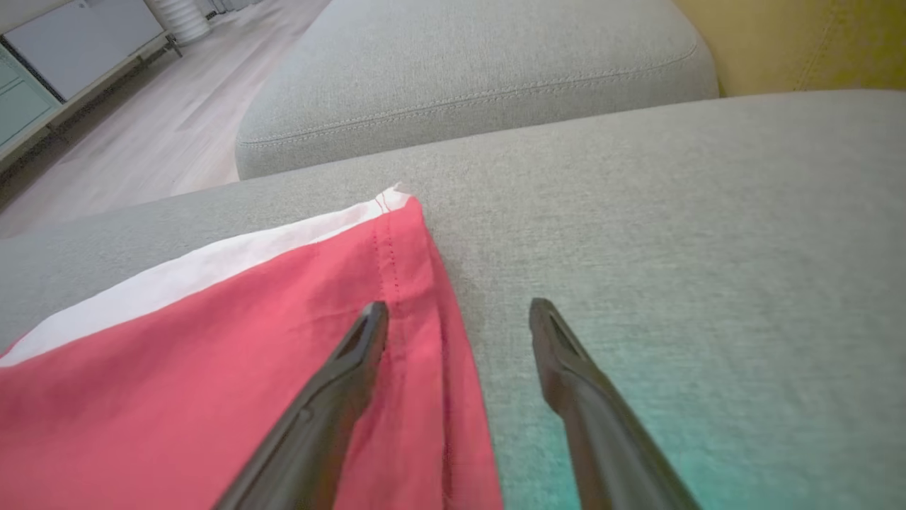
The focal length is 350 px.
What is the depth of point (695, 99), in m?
0.326
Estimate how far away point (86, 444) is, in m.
0.114
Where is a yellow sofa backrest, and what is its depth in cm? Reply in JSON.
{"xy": [790, 44], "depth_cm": 27.9}
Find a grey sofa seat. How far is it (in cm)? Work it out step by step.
Pixel: (407, 73)
Edge pixels: (258, 94), (687, 20)
Apparent span = √((687 − 258)² + (94 − 20)²) = 435 px
Physical span ≈ 49.1 cm
Depth = focal length × physical span / apparent span = 350 × 49.1 / 435 = 39.5 cm
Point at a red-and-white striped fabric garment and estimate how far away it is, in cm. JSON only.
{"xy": [152, 381], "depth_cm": 12.3}
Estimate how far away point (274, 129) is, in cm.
38.6
